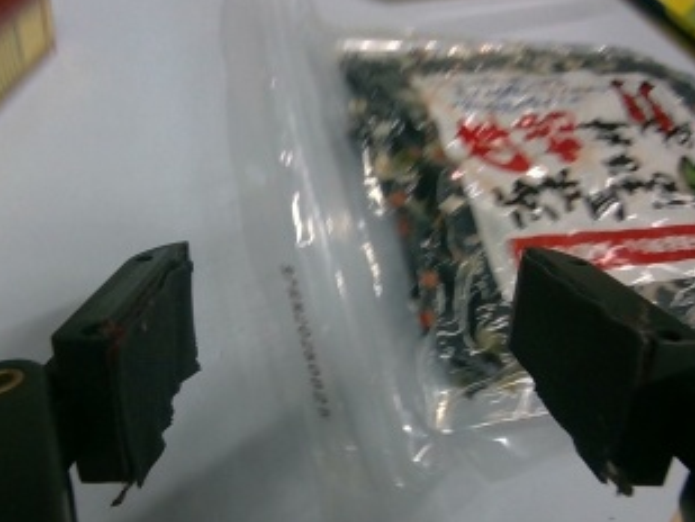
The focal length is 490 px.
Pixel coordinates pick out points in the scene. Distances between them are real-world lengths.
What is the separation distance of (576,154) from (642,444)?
0.128 metres

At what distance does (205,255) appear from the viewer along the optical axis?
13.5 cm

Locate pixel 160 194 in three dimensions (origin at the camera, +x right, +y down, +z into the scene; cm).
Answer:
(-5.5, -1.9, 13.9)

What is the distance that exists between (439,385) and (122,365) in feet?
0.314

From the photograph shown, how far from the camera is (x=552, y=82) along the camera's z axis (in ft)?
0.666

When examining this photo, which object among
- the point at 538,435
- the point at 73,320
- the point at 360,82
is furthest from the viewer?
the point at 360,82

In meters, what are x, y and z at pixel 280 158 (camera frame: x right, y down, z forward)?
(-0.023, -0.035, 0.165)

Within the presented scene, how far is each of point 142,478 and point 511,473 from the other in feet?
0.355

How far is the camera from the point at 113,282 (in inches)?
3.02

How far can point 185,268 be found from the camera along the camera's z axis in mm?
90

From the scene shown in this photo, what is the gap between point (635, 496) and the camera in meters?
0.156

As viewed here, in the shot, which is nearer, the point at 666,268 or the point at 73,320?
the point at 73,320

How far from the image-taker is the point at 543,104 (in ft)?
0.628

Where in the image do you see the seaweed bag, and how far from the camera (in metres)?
(554, 194), 0.166 metres

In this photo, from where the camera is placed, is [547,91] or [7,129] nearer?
[7,129]

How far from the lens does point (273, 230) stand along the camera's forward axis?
14.9 cm

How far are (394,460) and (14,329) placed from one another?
0.098m

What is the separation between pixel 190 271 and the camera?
0.092 meters
